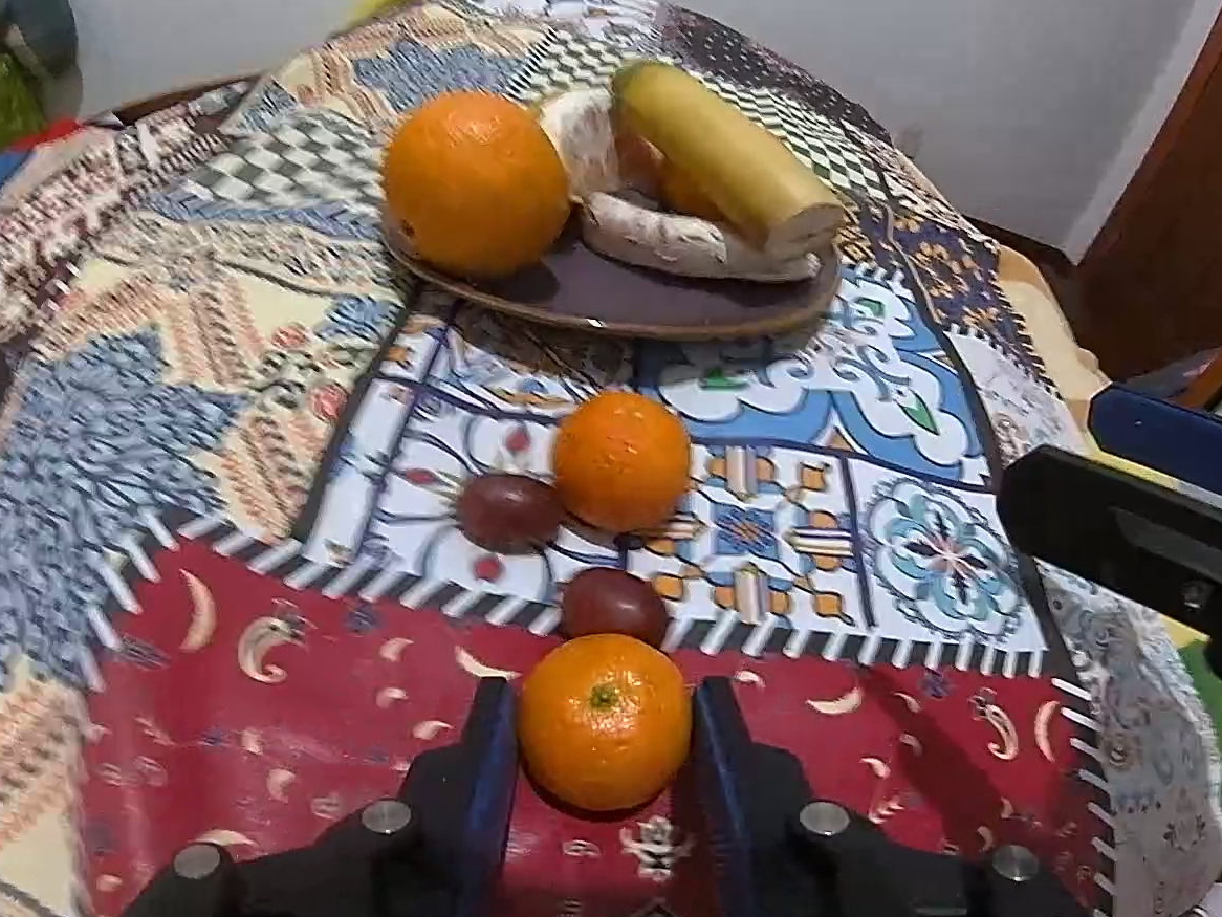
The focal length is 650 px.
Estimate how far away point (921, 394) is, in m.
0.22
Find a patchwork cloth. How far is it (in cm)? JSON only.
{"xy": [144, 579], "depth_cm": 12.0}
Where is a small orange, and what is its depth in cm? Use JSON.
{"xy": [604, 706], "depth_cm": 10.9}
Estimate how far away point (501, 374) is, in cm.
20.0
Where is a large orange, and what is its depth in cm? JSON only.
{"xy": [476, 181], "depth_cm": 16.8}
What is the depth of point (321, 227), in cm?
22.2
